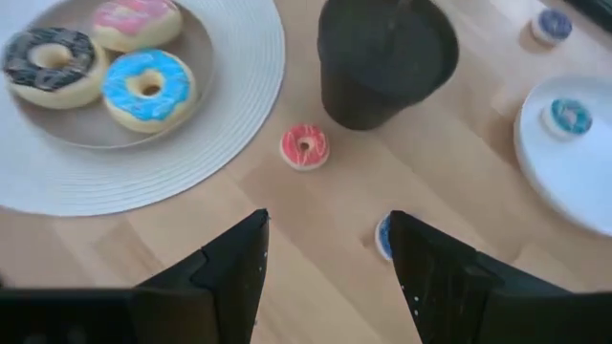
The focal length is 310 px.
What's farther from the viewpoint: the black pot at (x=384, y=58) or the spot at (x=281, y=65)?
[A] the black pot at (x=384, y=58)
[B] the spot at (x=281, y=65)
[B]
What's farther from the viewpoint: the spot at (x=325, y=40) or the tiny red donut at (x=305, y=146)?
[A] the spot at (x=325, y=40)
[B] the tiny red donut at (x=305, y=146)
[B]
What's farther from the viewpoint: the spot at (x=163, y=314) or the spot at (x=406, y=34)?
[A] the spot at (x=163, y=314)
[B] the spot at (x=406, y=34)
[B]
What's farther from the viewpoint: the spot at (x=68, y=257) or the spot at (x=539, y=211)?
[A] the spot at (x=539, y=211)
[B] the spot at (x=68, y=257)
[A]
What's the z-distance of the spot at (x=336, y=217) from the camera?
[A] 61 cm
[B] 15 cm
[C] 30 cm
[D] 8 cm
[C]
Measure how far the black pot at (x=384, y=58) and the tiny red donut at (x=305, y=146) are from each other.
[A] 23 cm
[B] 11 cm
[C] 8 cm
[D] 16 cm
[B]
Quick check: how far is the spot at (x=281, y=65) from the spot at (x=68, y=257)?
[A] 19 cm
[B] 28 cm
[B]
